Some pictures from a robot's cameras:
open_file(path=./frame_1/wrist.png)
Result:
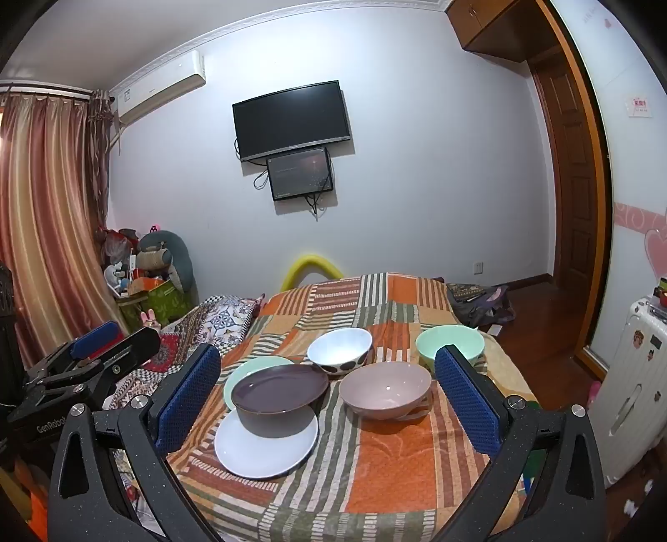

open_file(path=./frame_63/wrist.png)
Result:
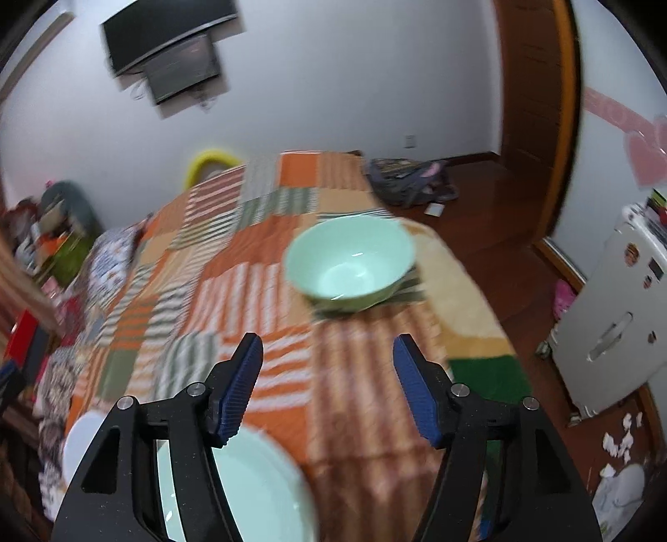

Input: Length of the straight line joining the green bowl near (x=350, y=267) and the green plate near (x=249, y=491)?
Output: 11.1 in.
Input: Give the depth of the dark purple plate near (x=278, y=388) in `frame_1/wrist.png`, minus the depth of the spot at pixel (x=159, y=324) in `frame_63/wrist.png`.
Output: 4.8 in.
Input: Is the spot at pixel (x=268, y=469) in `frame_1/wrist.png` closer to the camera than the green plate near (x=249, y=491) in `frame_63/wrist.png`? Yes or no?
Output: No.
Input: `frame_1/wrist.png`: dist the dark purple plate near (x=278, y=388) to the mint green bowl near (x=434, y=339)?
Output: 13.5 in.
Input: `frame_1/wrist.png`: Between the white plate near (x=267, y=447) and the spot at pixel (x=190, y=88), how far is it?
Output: 87.6 in.
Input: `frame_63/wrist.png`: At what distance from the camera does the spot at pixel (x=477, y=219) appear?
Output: 47.9 in.
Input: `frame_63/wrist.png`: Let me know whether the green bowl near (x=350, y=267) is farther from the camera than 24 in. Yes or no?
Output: No.
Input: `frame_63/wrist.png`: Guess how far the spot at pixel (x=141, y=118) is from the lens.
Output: 37.6 in.
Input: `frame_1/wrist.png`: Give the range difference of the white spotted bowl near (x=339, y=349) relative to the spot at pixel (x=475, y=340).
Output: 5.2 in.
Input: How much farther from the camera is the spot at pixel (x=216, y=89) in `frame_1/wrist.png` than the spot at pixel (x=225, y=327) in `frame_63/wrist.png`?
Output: 43.0 in.
